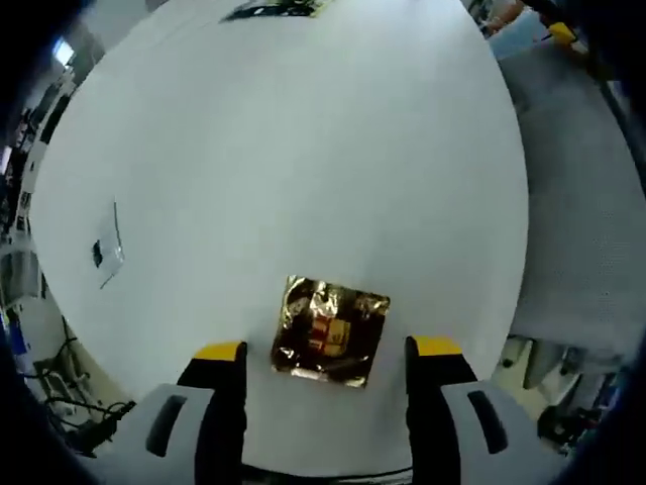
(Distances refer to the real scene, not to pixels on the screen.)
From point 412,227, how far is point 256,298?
0.355ft

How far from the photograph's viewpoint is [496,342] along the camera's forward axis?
127 mm

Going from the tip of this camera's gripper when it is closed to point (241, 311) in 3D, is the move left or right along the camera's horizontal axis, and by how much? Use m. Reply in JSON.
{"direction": "left", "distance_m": 0.051}

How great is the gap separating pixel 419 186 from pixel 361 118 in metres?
0.065

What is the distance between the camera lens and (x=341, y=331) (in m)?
0.123

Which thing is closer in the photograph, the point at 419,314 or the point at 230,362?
the point at 230,362

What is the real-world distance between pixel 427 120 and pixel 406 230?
0.320 feet

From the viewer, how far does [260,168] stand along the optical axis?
13.1cm

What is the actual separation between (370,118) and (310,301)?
0.442 ft

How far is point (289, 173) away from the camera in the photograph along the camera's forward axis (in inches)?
5.17

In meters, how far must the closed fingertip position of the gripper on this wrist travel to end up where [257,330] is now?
0.041

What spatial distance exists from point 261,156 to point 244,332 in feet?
0.383

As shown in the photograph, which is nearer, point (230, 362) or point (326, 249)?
point (230, 362)

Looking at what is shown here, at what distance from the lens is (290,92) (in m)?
0.138

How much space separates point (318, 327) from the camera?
123 mm

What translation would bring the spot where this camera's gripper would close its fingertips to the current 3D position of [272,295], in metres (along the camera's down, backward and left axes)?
(-0.018, 0.000, 0.031)

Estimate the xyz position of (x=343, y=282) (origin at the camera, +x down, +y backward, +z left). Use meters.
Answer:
(0.024, -0.127, -0.010)

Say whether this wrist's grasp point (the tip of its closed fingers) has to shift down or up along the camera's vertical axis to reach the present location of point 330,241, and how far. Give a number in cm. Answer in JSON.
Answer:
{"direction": "up", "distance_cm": 5.1}

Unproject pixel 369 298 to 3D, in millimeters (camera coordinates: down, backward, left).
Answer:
(34, -126, -26)

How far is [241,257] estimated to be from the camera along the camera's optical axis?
125 millimetres

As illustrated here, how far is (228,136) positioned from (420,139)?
0.470ft

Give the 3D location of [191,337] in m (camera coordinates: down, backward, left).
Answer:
(0.068, -0.119, 0.096)

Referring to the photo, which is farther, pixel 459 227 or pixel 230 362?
pixel 459 227

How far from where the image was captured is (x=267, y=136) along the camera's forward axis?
0.133 meters

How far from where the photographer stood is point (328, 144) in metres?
0.134
